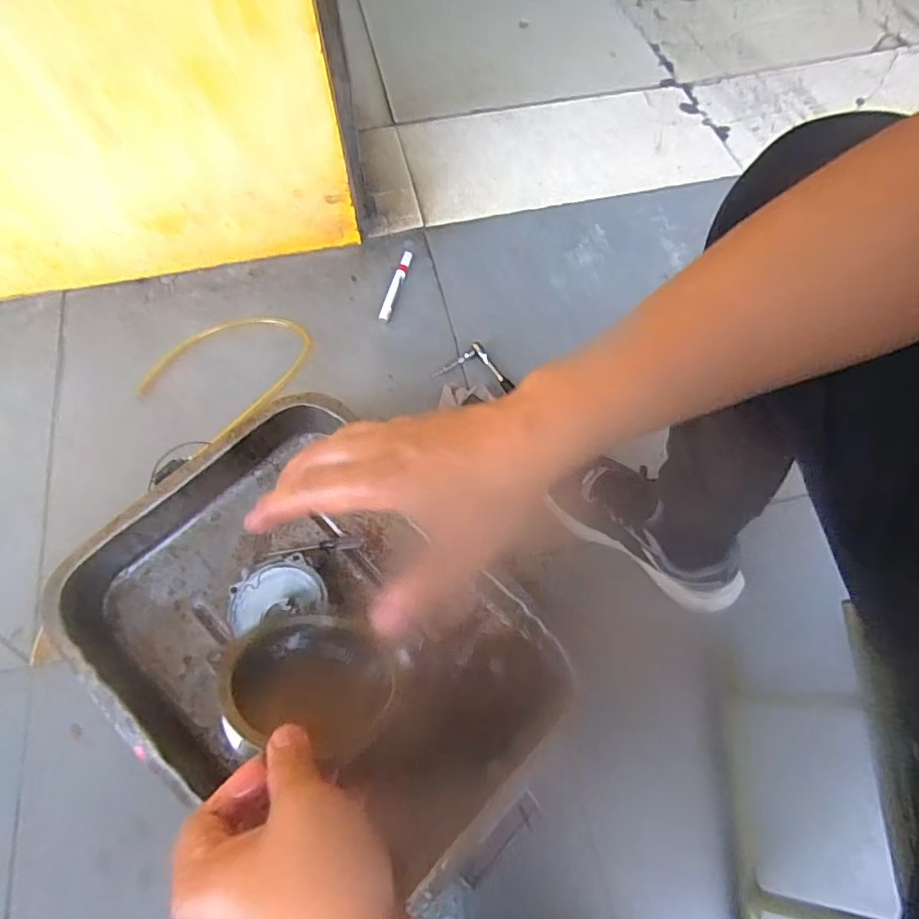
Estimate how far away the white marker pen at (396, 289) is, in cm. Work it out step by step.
Edge pixels: (409, 250), (381, 322)
Actual size across the view ≈ 12.6 cm
Size in pixels = sqrt((409 - 381)^2 + (322 - 250)^2) = 77 px
Focal length ≈ 570 px
Depth = focal length * actual size / size in pixels = 570 * 12.6 / 77 = 93.3 cm
